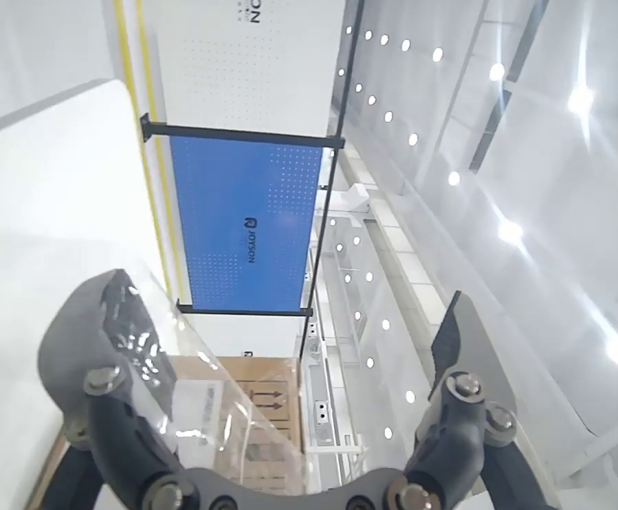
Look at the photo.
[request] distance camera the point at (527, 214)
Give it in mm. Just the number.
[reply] 5212
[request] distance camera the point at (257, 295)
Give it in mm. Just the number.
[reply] 2660
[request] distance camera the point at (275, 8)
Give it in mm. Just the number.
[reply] 1632
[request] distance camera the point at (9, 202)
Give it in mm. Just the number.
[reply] 161
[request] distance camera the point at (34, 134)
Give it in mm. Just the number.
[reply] 176
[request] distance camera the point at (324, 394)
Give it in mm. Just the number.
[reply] 6826
